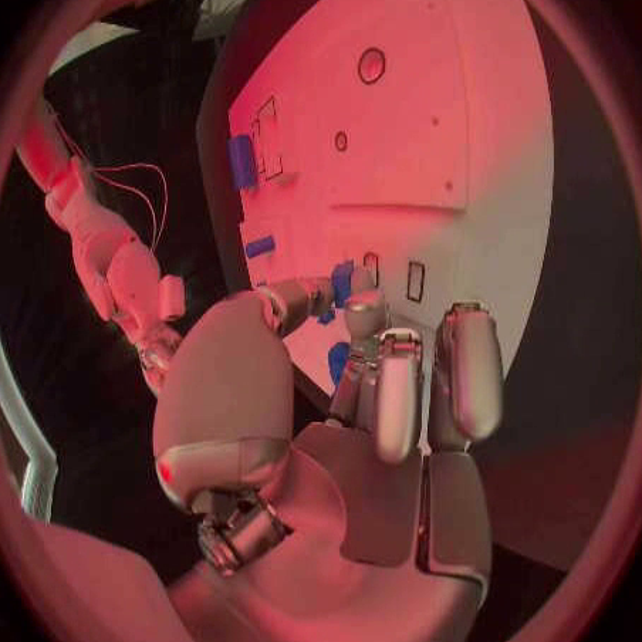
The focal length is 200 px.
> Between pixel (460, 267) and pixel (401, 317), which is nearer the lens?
pixel (460, 267)
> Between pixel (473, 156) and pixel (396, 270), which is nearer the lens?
pixel (473, 156)
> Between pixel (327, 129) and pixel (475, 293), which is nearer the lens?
pixel (475, 293)
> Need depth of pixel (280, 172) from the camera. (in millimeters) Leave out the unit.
160
